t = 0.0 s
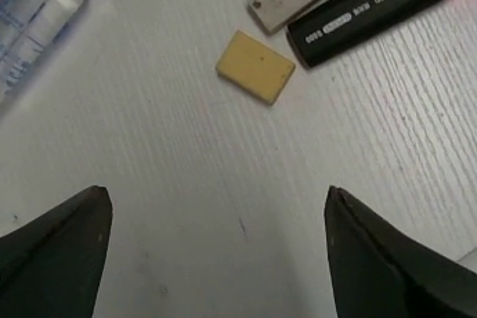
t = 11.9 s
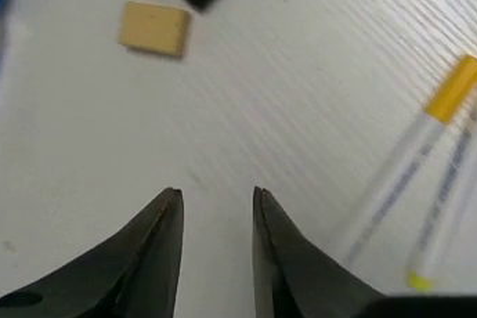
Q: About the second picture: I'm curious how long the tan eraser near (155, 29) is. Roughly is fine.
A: 0.04 metres.
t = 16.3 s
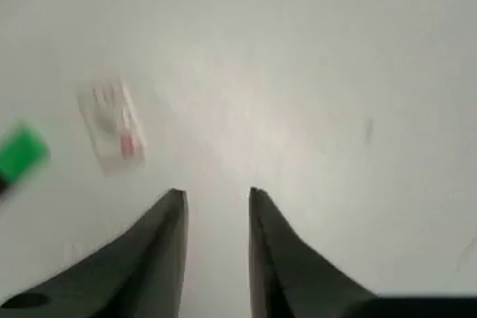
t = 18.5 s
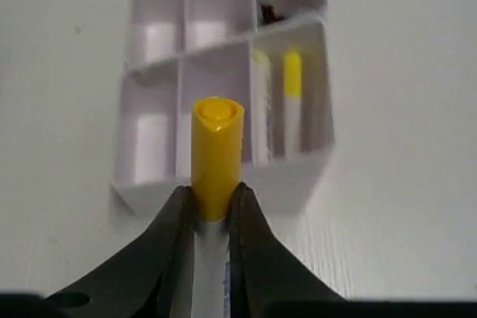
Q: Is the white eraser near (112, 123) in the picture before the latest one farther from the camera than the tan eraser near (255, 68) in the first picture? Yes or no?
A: Yes.
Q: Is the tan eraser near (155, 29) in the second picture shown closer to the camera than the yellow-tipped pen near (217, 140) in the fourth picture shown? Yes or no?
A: No.
